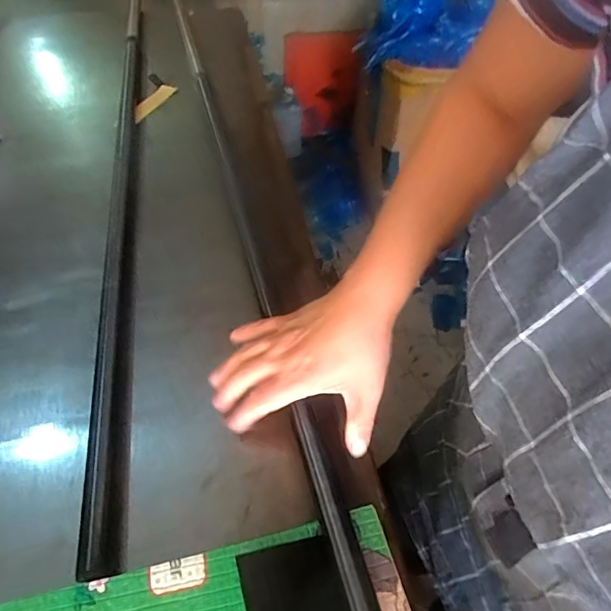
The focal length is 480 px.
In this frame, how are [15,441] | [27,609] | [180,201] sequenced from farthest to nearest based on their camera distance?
1. [180,201]
2. [15,441]
3. [27,609]

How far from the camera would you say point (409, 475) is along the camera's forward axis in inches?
22.08

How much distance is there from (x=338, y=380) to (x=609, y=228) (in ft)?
0.762

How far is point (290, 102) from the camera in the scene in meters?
1.617

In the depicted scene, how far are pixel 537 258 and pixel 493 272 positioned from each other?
23 mm

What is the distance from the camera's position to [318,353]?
36.8cm

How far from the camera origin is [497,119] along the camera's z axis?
1.102 ft

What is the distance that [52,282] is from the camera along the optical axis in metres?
0.504

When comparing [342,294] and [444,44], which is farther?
[444,44]

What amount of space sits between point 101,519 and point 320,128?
161.8cm

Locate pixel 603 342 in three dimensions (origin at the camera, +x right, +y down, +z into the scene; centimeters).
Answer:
(11.3, 1.4, 18.2)

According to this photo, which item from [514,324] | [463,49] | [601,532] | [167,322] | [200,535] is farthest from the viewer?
[463,49]

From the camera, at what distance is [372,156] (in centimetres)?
149.9

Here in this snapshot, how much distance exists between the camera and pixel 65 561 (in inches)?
13.59

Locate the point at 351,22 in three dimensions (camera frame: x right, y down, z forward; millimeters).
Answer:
(147, -905, 1510)

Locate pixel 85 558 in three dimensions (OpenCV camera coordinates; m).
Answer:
(-0.160, 0.184, 0.347)

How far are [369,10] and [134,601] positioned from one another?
5.529ft

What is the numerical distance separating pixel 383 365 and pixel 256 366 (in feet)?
0.337

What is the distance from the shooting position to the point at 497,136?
34.1cm

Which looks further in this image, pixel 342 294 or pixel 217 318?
pixel 217 318

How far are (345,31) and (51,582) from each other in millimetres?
1625

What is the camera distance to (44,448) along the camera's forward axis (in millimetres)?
399

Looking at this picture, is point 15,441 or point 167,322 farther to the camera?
point 167,322
